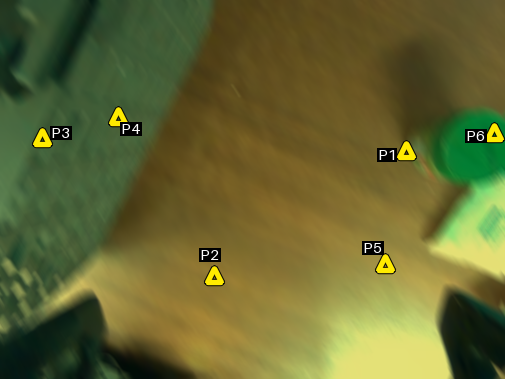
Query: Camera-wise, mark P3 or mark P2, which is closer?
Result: mark P3
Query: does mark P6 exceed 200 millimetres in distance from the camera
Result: yes
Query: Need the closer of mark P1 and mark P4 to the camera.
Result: mark P4
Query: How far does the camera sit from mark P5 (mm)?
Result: 394 millimetres
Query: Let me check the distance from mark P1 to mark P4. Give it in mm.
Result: 299 millimetres
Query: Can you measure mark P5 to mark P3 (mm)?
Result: 362 millimetres
